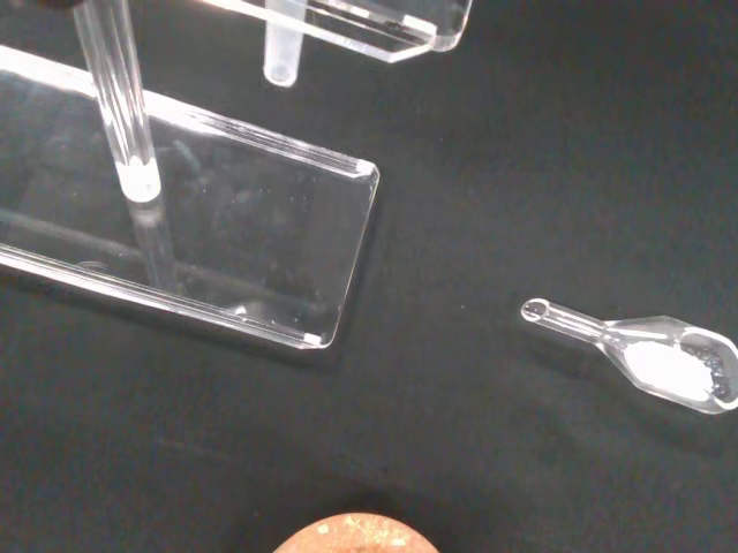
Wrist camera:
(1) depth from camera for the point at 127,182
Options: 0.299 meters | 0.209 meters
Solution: 0.299 meters
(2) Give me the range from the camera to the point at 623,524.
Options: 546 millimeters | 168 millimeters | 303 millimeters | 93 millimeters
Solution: 303 millimeters
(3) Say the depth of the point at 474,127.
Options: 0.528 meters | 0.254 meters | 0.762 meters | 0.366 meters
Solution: 0.366 meters
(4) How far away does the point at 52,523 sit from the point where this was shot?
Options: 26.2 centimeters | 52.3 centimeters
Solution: 26.2 centimeters
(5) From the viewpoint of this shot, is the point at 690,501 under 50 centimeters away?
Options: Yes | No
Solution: Yes
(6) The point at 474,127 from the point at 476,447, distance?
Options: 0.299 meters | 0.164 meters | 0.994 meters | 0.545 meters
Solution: 0.164 meters
